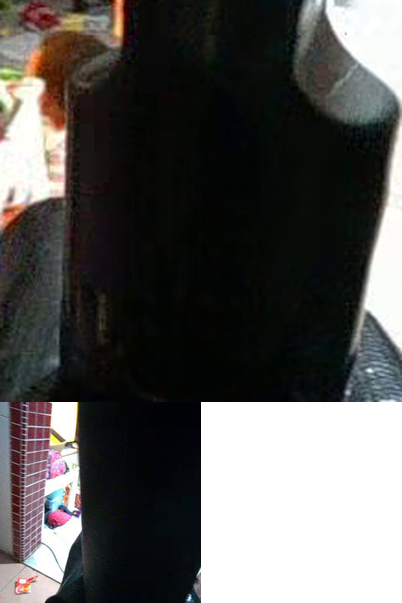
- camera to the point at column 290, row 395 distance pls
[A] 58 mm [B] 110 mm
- A
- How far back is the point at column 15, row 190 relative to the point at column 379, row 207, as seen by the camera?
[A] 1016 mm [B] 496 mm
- A
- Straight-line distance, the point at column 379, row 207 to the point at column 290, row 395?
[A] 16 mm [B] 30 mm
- A
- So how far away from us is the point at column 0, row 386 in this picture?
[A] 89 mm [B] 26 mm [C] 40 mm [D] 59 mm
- D
